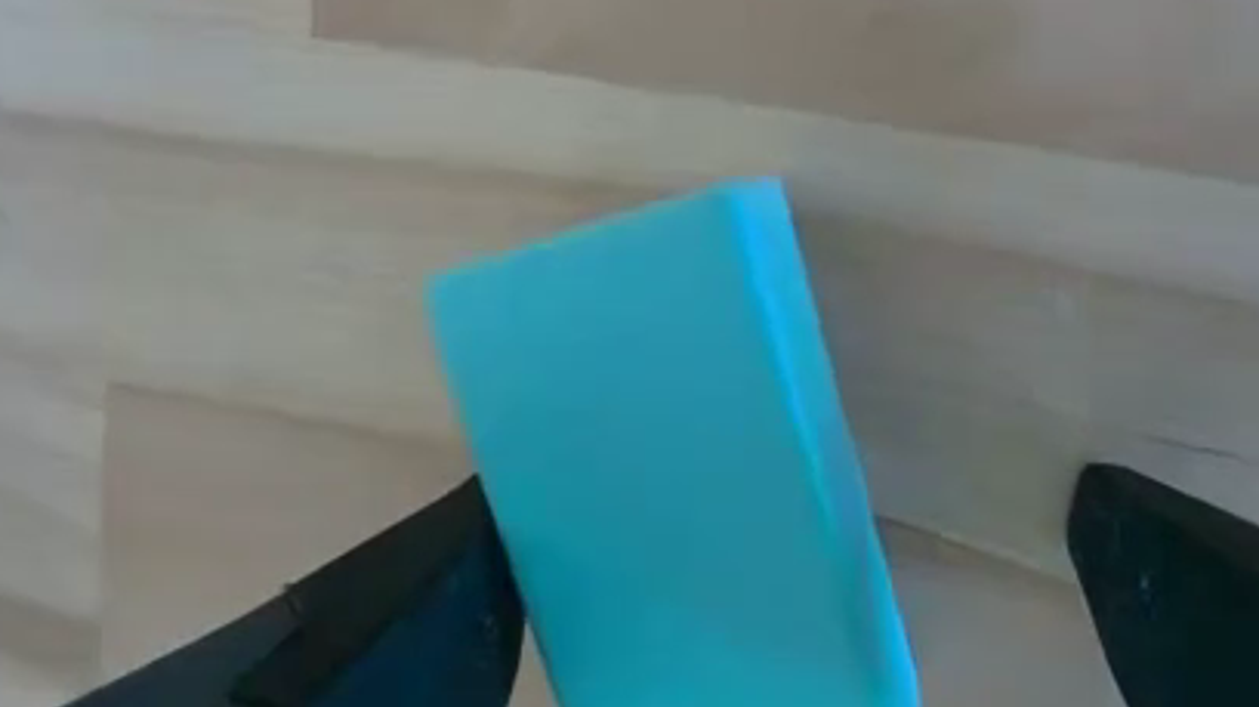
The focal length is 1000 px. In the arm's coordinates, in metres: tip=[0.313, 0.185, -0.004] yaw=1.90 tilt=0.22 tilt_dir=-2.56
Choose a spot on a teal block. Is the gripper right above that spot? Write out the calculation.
Teal block: at (637, 362)
Where the gripper would land: (795, 521)
Gap right in the picture ~ -0.015 m
Gap up in the picture ~ 0.021 m
Picture right, in the arm's axes = (cos(yaw), sin(yaw)) = (cos(1.90), sin(1.90)) = (-0.323, 0.946)
Picture up, in the arm's axes = (-sin(yaw), cos(yaw)) = (-0.946, -0.323)
Move = gap right * picture right + gap up * picture up = -0.015 * (-0.323, 0.946) + 0.021 * (-0.946, -0.323) = (-0.015, -0.021) m
New position = tip + move = (0.313, 0.185) + (-0.015, -0.021) = (0.298, 0.164) m
Distance to move = sqrt((-0.015)**2 + (-0.021)**2) = 0.026 m
Lined up (within 0.02 m)? 0.026 >= 0.02, so no
